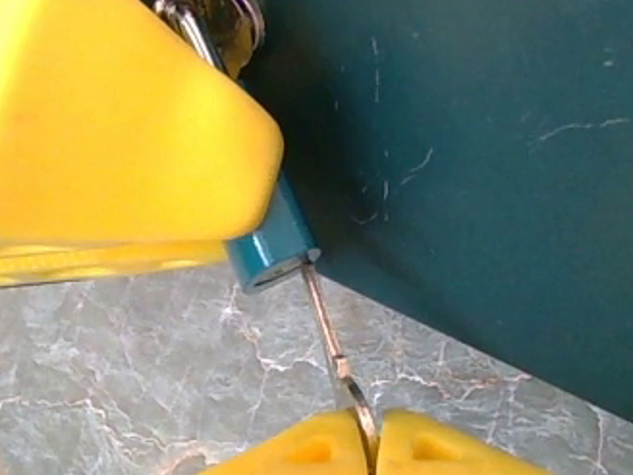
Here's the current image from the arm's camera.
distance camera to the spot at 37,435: 27.4cm
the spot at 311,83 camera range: 9.4cm
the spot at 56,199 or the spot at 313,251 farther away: the spot at 313,251
